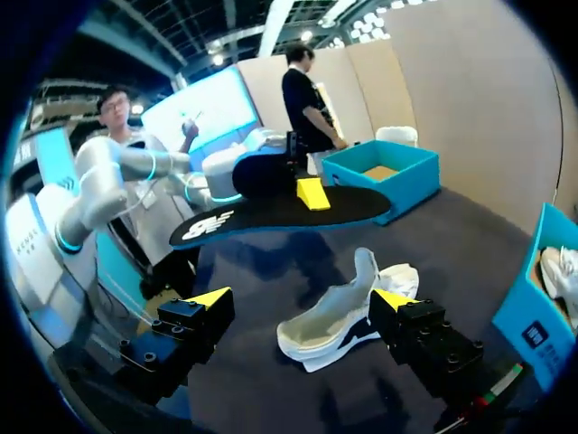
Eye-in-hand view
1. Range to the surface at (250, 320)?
around 0.406 m
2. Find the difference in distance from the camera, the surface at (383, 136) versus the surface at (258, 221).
around 1.435 m
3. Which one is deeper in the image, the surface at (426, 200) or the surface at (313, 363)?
the surface at (426, 200)
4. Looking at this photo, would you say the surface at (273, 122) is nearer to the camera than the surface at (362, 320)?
no
